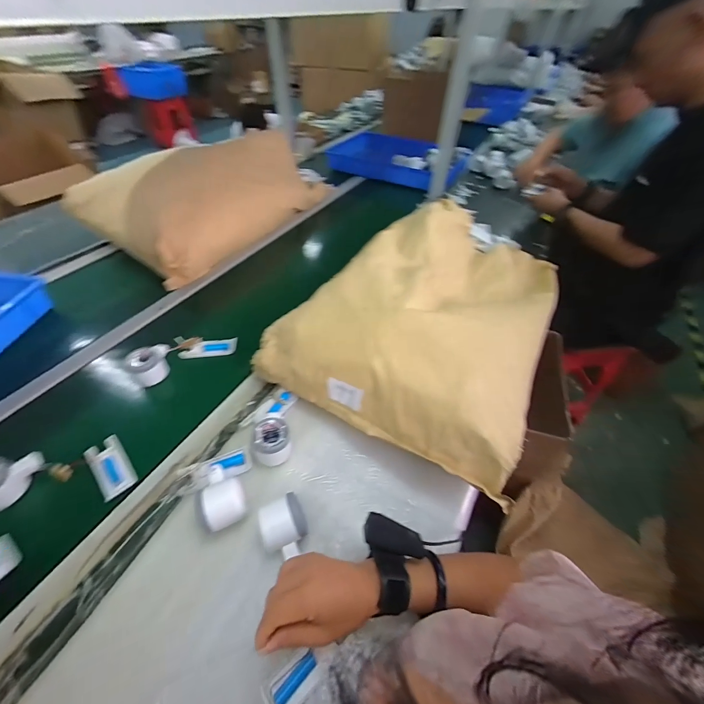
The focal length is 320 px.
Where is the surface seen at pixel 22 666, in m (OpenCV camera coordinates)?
(-0.366, 0.349, 0.356)

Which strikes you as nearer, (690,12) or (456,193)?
(690,12)

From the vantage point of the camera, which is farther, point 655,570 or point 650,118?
point 655,570

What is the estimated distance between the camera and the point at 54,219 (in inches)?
41.75

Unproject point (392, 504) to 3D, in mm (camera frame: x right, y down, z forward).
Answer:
(61, 229, 483)

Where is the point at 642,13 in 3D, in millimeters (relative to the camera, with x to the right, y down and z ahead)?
(686, -800, 758)

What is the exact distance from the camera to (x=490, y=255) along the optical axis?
2.802 feet

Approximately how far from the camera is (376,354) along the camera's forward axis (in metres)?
0.491

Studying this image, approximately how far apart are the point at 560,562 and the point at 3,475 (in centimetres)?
73.3

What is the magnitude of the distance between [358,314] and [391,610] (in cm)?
38.3

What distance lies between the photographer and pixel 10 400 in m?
0.577

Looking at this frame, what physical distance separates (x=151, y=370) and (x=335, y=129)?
1.692 metres

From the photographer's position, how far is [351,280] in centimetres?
59.6

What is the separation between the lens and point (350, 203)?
1301mm

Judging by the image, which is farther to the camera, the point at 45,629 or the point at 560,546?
the point at 560,546

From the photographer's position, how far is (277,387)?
0.599 metres

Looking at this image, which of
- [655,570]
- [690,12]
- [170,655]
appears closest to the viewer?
[170,655]

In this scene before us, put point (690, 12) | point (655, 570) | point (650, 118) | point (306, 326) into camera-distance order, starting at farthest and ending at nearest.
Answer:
point (655, 570) > point (650, 118) > point (690, 12) > point (306, 326)

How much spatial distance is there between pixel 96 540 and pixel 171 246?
59.6 cm

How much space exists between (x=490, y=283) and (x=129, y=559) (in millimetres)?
849

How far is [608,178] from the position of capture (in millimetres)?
1076

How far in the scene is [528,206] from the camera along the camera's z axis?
1.105 m

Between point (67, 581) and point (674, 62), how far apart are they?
1551 mm
